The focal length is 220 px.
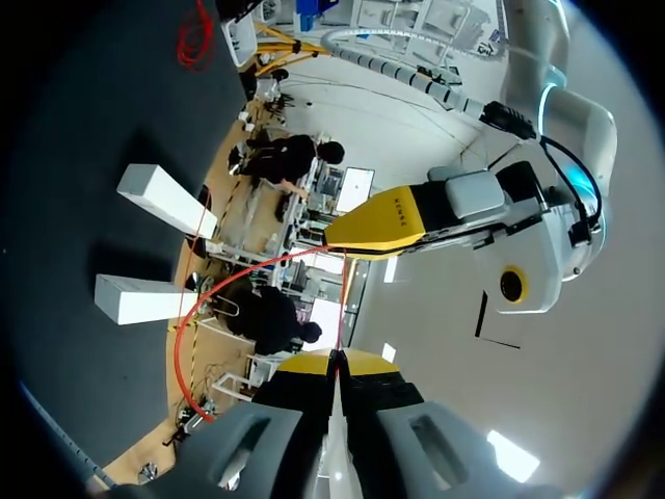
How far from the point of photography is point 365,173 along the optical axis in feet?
8.433

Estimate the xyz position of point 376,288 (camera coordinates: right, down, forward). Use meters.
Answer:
(1.032, 0.911, 5.782)

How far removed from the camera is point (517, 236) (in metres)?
0.111

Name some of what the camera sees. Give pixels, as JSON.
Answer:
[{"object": "tape", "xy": [261, 265]}]

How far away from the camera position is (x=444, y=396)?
1704 millimetres

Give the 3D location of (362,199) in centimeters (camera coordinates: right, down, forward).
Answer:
(28.0, -64.8, 250.2)

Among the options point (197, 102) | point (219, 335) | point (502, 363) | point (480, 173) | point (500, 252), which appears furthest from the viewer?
point (219, 335)

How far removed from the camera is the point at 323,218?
4.222m

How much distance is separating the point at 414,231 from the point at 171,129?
56.2 cm

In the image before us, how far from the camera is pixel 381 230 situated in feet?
0.337

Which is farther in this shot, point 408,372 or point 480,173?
point 408,372

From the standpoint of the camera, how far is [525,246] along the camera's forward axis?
4.16 inches

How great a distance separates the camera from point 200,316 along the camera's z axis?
1.934 meters

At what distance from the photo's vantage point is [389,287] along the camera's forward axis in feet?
15.645

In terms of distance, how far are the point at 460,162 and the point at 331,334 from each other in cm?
282.6

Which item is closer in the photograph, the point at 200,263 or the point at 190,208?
the point at 190,208

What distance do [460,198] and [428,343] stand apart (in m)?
2.830

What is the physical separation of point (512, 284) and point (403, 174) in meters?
3.922
